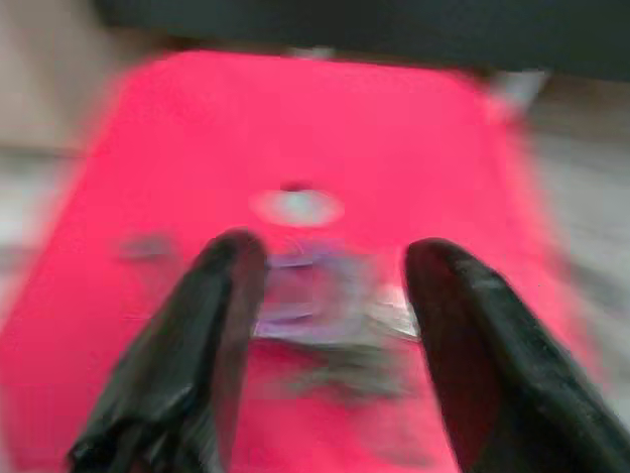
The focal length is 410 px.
Looking through the camera, point column 476, row 284 is about 0.070 m away.
Between point column 299, row 330 and point column 454, row 191, the nearer to the camera turns out to be point column 299, row 330.
Point column 365, row 357 appears at a camera distance of 0.161 m.
From where the picture was taken, point column 226, row 144 is about 0.224 m away.
The segment joining point column 226, row 144 and point column 454, row 191 has a length of 0.126 m.
The scene depth at point column 211, row 135 is 0.227 m.
Looking through the camera, point column 490, row 111 is about 0.254 m away.
Point column 211, row 135 and point column 476, row 284 are 0.190 m apart.
